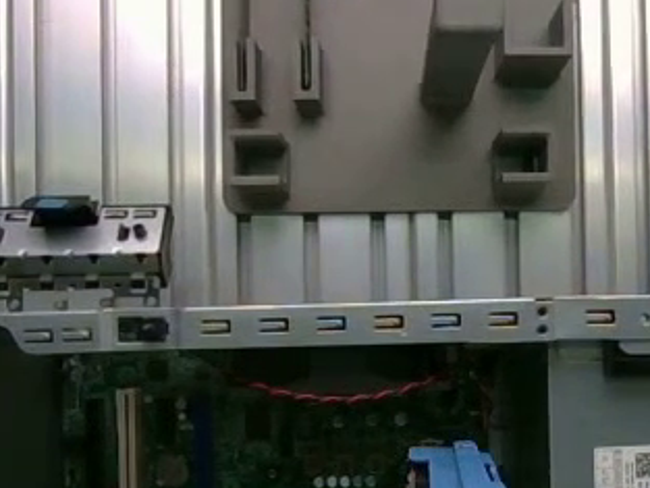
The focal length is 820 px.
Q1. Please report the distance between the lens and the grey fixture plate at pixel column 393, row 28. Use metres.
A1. 0.492 m

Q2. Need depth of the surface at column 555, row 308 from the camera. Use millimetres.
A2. 307 mm

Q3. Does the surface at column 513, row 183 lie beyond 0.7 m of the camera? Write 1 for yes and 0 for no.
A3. 0

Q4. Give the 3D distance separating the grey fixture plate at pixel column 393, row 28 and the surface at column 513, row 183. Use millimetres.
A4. 121 mm

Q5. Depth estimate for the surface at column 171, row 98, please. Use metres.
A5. 0.508 m

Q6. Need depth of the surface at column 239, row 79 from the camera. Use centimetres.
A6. 47.7 cm

